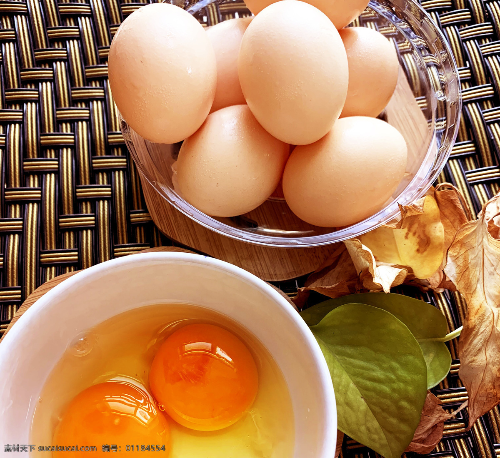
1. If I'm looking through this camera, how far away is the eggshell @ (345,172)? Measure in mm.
It's 270 mm away.
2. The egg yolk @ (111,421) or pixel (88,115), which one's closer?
The egg yolk @ (111,421), it seems.
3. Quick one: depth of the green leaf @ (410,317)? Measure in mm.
It's 281 mm away.
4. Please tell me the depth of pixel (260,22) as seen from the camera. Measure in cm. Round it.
Maybe 26 cm.
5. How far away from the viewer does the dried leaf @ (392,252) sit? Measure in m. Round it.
0.29 m, roughly.
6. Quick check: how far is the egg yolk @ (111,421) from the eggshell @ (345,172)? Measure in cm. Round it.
About 13 cm.
